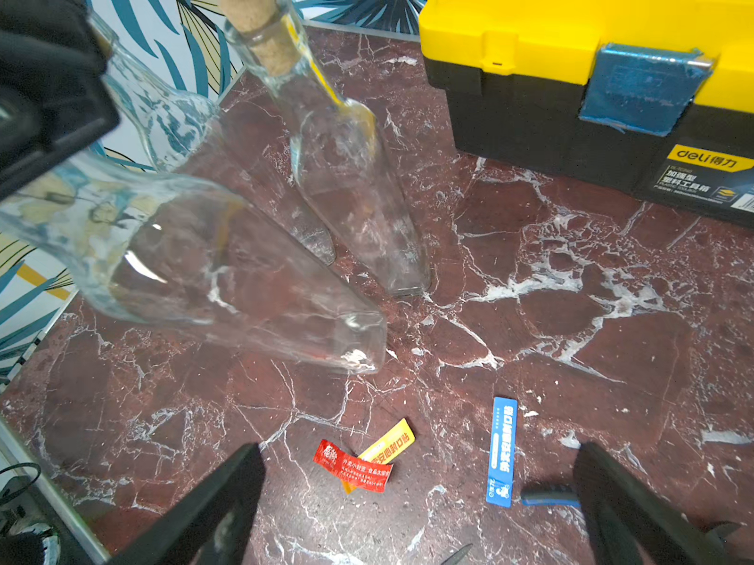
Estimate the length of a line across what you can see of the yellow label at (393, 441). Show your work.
Actual size ≈ 4.7 cm
Edge pixels: (371, 461), (410, 428)
Size in the image = √((410 − 371)² + (461 − 428)²) = 51 px
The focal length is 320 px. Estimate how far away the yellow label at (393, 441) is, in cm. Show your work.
Distance from the camera = focal length × actual size / size in the image = 320 × 4.7 / 51 = 29.5 cm
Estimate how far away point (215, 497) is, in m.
0.074
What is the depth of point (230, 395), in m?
0.358
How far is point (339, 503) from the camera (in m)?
0.297
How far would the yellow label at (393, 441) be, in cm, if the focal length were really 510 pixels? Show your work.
Distance from the camera = focal length × actual size / size in the image = 510 × 4.7 / 51 = 47.0 cm
